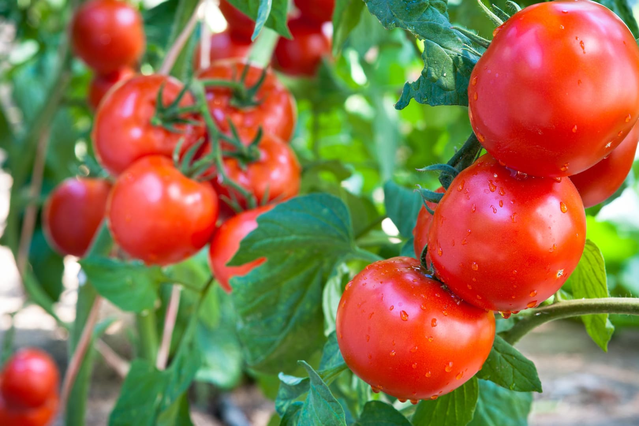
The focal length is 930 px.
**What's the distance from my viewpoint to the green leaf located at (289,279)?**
It's about 58.2 cm away.

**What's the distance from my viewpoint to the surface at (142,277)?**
It's about 67.4 cm away.

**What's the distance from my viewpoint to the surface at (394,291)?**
It's about 42.7 cm away.

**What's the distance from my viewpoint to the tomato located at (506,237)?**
It's about 40.4 cm away.

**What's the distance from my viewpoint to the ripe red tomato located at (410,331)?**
It's about 42.4 cm away.

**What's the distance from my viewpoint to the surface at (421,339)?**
It's about 42.3 cm away.

